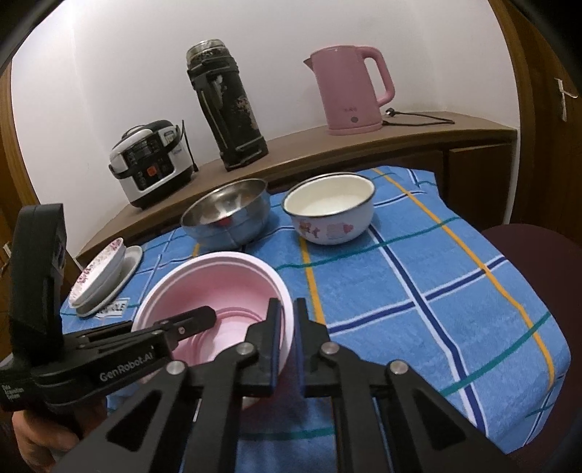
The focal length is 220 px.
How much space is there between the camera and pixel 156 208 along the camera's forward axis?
0.451 meters

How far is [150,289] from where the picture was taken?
0.904ft

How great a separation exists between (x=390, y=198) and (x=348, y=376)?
0.897 ft

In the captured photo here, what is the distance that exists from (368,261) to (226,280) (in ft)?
0.433

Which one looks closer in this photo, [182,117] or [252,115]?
[252,115]

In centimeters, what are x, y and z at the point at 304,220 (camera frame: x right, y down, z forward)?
(2.0, -2.8, 21.6)

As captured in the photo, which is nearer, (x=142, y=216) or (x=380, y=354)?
(x=380, y=354)

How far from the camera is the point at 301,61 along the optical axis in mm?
557

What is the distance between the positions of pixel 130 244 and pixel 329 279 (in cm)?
51.4

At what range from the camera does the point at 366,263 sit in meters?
0.202

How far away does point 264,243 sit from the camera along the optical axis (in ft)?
0.919

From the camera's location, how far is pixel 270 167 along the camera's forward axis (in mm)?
399

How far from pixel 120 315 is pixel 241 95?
0.488m

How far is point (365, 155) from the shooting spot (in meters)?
0.384

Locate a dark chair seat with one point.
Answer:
[538,262]

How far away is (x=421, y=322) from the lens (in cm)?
13.4

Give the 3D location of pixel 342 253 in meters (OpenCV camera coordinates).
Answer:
(0.060, 0.005, 0.225)

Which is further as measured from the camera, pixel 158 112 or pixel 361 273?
pixel 158 112
